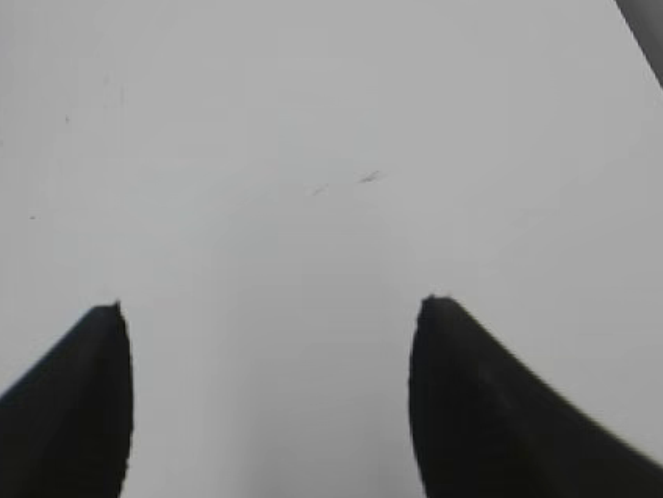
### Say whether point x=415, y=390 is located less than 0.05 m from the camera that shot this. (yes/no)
no

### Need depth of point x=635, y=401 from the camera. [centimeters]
34.7 cm

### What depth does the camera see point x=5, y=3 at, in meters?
0.452 m

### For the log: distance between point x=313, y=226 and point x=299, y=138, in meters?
0.056 m

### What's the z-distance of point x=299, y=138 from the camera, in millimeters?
409 mm

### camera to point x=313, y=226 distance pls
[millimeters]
383 mm

